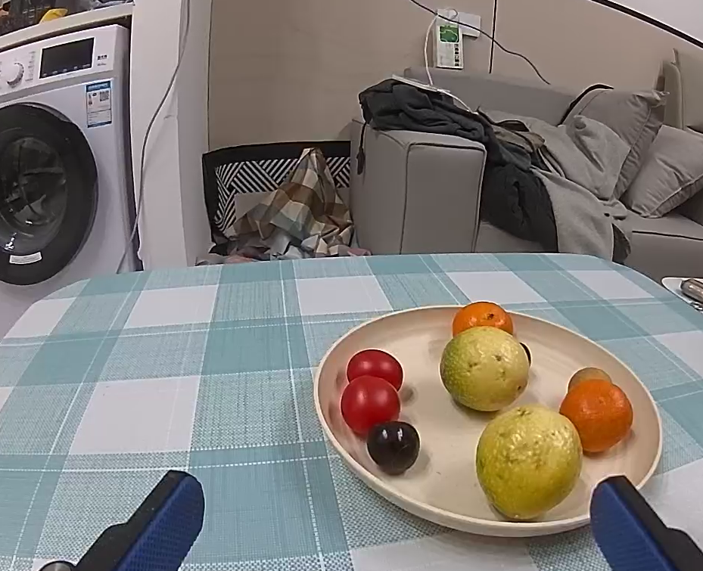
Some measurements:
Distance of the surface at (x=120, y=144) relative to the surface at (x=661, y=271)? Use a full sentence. Going straight from the surface at (x=661, y=271) to the surface at (x=120, y=144) covers 1751 millimetres.
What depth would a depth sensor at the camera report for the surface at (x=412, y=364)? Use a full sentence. From where the picture was taken, the surface at (x=412, y=364) is about 341 millimetres away.
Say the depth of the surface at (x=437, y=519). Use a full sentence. Seen from the camera, the surface at (x=437, y=519) lies at a depth of 189 millimetres.
